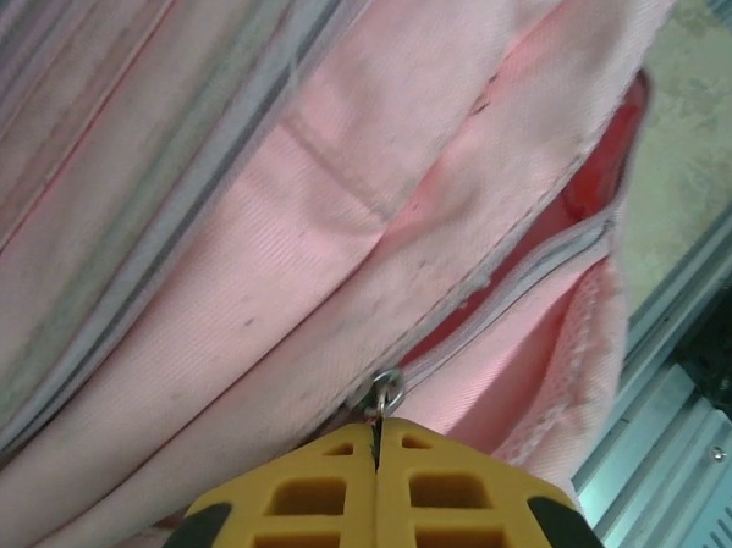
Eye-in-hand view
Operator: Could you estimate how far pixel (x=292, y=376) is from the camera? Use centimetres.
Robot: 8.8 cm
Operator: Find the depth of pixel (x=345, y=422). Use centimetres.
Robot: 9.1 cm
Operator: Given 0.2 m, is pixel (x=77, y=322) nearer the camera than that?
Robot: yes
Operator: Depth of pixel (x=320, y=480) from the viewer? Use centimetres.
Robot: 7.2 cm
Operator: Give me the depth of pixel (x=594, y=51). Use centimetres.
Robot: 9.3 cm
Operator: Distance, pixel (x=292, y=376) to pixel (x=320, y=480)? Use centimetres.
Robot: 2.1 cm
